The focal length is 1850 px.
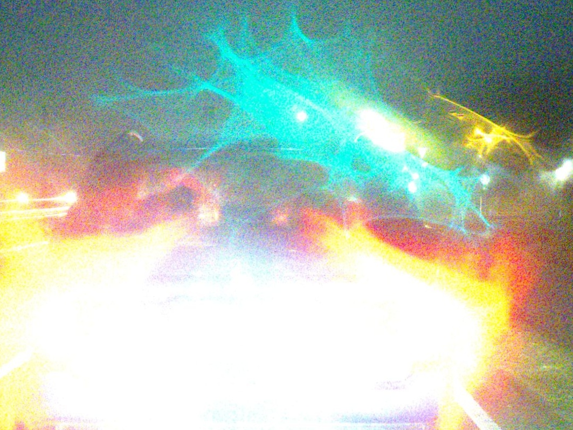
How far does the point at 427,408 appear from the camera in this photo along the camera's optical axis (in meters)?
7.29

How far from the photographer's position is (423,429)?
7275 millimetres

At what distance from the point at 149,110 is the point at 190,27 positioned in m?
0.36

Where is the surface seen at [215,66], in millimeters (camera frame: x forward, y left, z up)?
(7247, 277, 578)

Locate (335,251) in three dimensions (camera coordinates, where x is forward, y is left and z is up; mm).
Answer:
(7318, -192, -143)

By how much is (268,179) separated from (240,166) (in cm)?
20

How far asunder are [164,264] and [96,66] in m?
0.82

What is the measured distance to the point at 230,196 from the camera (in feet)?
24.4

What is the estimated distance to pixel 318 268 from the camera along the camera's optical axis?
728cm

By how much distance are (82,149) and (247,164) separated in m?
0.71

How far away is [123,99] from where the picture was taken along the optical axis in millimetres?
7262

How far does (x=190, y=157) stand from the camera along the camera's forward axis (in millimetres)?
7503

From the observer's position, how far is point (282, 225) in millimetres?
7285

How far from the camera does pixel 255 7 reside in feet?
23.7

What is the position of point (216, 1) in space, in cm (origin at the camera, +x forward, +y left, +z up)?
(725, 28, 83)

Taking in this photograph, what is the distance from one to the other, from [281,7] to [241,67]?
28 cm

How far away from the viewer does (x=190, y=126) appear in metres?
7.30

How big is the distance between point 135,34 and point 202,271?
97cm
